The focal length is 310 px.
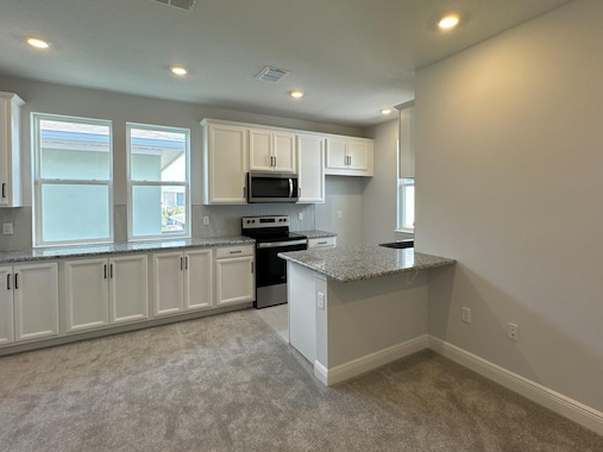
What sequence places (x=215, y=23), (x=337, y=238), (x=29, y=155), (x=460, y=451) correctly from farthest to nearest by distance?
(x=337, y=238), (x=29, y=155), (x=215, y=23), (x=460, y=451)

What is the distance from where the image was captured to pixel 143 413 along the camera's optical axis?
220cm

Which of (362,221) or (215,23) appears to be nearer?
(215,23)

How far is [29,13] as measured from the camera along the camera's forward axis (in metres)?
2.02

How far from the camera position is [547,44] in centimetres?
187

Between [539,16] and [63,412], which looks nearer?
[539,16]

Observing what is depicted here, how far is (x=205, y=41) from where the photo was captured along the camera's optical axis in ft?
7.69

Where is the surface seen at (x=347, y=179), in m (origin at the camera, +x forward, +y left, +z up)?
(5.30, -0.83, 0.84)

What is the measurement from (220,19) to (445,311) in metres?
2.94

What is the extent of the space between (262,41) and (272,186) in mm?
2147

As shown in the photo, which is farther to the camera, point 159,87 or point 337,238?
point 337,238

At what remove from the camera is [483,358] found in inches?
97.5

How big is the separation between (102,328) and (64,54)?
2.61 metres

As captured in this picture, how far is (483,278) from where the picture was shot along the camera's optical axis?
2.42 m

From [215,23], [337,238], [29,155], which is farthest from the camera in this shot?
[337,238]

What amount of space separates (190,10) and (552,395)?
3.48m

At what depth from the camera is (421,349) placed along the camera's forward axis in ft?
9.52

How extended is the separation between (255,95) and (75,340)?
126 inches

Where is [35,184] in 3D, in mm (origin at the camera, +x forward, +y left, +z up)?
(3444, 2846, 463)

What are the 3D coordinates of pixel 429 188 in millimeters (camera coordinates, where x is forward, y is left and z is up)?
(2775, -1195, 357)

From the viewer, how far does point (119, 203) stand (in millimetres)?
3777

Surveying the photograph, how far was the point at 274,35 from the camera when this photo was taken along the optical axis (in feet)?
7.34

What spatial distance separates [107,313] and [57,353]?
0.48m
